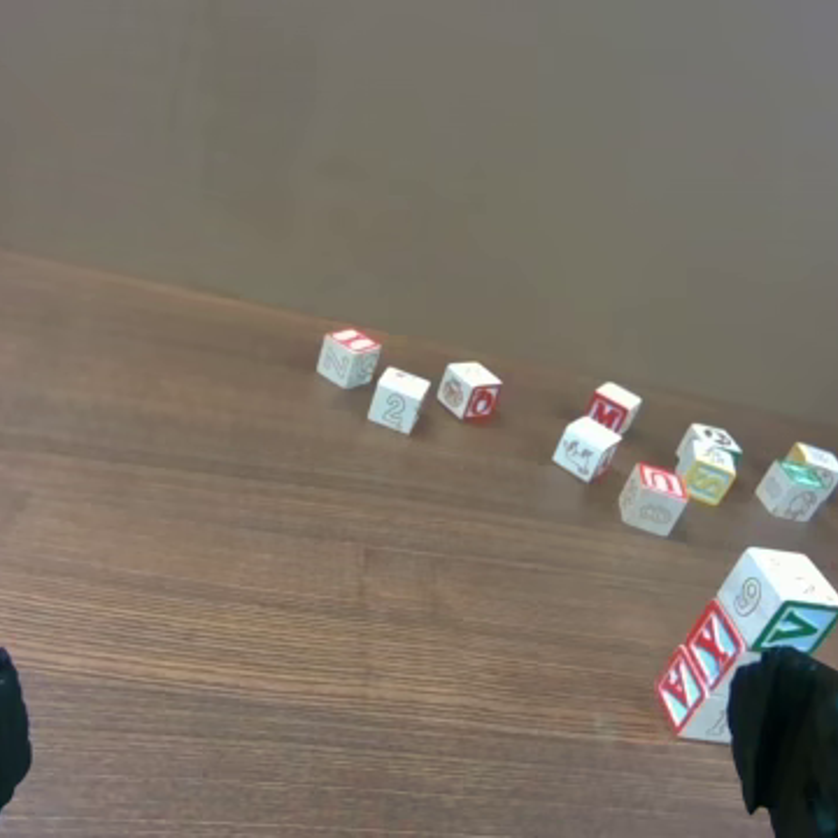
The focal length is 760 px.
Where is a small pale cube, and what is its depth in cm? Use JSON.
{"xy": [655, 496], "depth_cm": 46.5}
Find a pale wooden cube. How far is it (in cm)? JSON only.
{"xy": [401, 392], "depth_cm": 48.7}
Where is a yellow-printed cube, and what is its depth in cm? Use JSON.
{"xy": [706, 466], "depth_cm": 52.0}
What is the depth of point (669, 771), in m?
0.316
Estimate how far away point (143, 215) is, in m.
0.576
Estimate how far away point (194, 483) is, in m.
0.397
